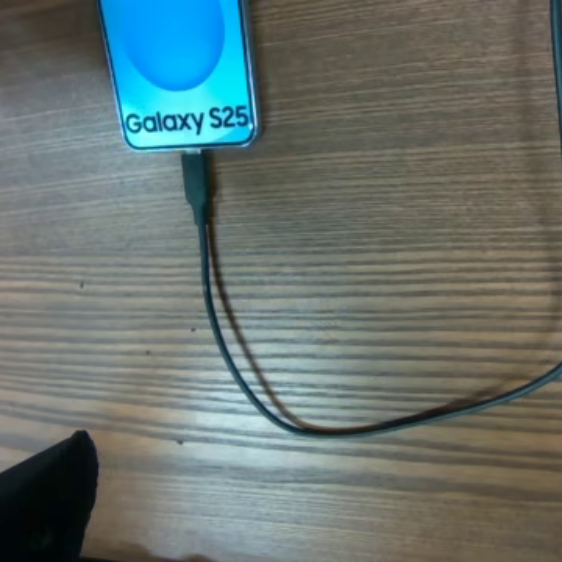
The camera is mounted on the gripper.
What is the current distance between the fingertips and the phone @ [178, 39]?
Something like 19.8 centimeters.
